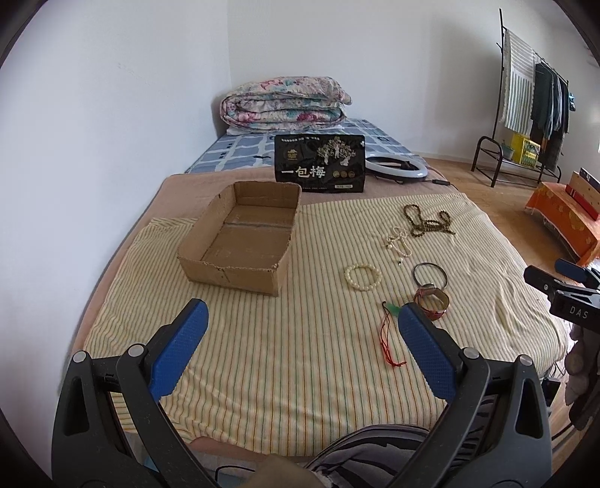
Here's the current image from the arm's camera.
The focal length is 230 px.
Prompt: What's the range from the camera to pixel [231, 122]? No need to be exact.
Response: About 1153 millimeters.

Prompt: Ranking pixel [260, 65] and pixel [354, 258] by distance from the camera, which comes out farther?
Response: Pixel [260, 65], by depth.

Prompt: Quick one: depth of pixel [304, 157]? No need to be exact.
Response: Roughly 570 millimeters.

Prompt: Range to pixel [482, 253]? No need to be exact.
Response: 399 millimeters.

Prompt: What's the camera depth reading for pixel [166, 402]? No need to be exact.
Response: Roughly 199 millimeters from the viewpoint.

